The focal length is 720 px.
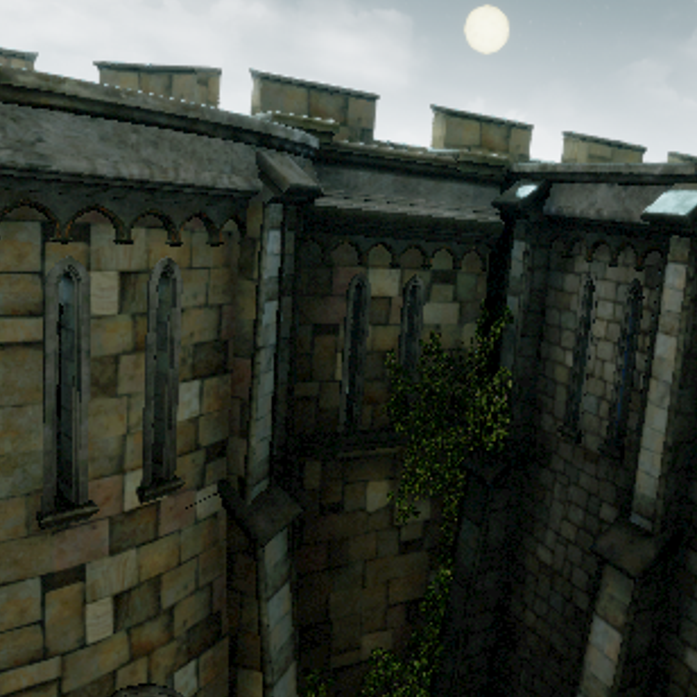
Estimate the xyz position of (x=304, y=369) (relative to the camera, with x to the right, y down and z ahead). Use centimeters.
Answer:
(-57, 31, 1140)

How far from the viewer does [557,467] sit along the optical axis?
1142 centimetres

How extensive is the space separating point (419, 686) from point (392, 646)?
83 cm

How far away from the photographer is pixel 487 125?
1567 cm

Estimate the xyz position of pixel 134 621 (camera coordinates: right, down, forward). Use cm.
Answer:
(-226, 302, 882)

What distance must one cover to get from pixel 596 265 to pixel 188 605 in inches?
283

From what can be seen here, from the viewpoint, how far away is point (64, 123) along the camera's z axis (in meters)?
7.07

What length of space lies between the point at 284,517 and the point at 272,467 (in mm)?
677

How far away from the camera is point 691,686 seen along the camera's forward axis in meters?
8.82

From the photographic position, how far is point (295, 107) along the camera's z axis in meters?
14.0

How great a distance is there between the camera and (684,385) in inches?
336

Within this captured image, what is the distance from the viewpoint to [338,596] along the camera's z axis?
479 inches

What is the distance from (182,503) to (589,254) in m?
6.58

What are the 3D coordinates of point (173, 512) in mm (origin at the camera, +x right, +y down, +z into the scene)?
(-1922, 1886, 9049)

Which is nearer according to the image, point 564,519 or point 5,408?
point 5,408

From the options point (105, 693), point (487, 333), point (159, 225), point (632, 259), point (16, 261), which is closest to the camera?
point (16, 261)

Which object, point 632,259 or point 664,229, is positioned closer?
point 664,229

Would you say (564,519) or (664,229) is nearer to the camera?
(664,229)

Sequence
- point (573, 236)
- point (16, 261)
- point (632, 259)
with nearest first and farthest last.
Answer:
point (16, 261) < point (632, 259) < point (573, 236)

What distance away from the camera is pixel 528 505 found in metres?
12.1

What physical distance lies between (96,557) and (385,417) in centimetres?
504

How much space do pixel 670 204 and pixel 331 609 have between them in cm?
823

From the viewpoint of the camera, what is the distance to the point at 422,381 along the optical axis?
11.9 meters
